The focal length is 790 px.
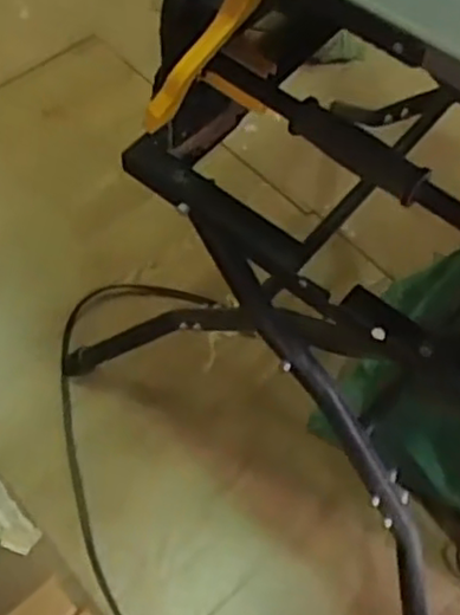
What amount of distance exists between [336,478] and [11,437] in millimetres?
500

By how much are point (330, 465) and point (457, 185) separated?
0.500 metres

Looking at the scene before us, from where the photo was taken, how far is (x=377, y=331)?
69.9 centimetres

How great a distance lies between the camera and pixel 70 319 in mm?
1338

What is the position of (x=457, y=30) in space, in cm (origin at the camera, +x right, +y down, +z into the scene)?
(14.2, -17.3, 48.5)

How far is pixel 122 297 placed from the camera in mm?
1337

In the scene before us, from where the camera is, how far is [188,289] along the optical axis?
1332 mm

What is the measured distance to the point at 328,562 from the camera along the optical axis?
3.816ft

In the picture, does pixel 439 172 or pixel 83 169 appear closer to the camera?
pixel 439 172

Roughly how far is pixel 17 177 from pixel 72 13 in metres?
0.429

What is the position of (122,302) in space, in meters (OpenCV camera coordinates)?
(-0.182, -0.009, 1.332)

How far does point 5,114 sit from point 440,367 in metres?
1.059

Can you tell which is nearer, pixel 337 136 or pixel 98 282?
pixel 337 136

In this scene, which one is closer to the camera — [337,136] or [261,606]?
[337,136]

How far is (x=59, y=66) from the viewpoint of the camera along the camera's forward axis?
5.062 feet

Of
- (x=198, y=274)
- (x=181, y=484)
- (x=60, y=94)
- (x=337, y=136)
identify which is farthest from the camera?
(x=60, y=94)

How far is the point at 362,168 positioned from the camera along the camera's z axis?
620 millimetres

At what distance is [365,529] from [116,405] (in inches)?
16.05

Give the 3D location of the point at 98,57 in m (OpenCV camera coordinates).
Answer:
(-0.269, -0.512, 1.564)

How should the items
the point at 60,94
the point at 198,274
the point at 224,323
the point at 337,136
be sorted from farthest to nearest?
1. the point at 60,94
2. the point at 198,274
3. the point at 224,323
4. the point at 337,136

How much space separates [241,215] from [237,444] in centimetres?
55.4

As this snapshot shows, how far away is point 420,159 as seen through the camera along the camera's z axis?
127.3 centimetres

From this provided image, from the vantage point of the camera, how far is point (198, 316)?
3.523ft
